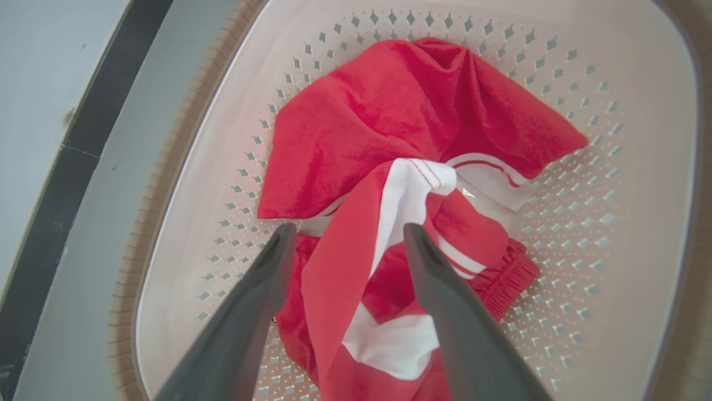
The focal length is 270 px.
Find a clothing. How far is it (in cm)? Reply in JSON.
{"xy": [390, 112], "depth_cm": 17.1}
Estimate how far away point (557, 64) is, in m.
0.153
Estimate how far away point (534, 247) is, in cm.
18.4
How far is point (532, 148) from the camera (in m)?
0.170
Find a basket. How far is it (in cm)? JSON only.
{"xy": [639, 166], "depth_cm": 11.9}
